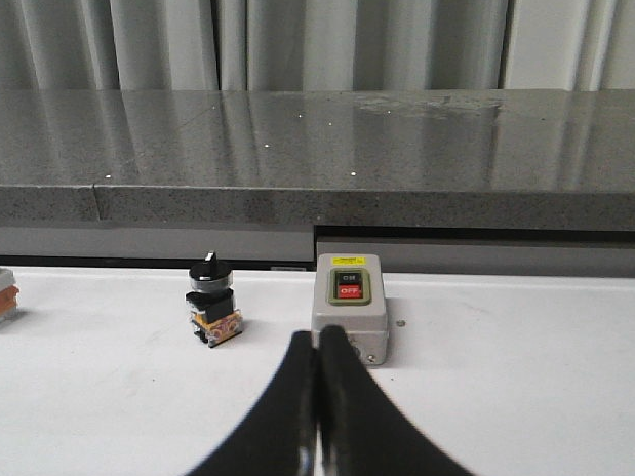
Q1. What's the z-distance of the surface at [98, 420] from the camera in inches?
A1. 14.0 in

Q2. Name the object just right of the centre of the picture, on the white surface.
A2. A grey box with a red and yellow patch

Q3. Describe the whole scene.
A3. A few small objects sit on a white surface, including a light grey box and a black-topped item with some orange on it, while another is cut off at the left edge. Behind them is a dark, speckled slab-like surface with pale vertical panels beyond it. A dark, blurry pointed shape, probably part of the gripper, rises from the bottom edge.

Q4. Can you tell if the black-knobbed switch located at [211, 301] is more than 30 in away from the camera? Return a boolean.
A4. false

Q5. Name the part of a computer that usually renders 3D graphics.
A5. The graphics processor (GPU)

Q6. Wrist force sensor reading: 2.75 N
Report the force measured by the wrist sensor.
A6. 2.75 N

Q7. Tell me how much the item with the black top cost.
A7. Can't tell its price from a photo.

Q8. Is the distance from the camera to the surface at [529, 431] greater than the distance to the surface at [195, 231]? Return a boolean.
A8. false

